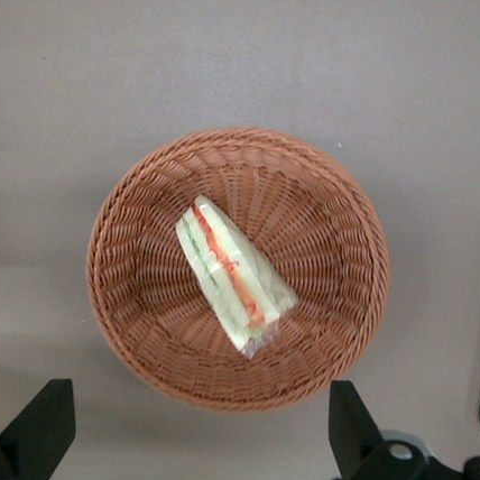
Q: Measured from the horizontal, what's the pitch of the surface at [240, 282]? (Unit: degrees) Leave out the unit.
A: 41
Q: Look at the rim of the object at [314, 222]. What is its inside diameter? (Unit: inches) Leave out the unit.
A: 10.8
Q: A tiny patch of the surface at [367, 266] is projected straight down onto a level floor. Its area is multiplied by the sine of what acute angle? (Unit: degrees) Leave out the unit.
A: 25
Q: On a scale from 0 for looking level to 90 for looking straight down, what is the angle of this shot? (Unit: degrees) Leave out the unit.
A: 76
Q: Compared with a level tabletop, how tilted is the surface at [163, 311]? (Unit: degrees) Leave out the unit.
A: 4
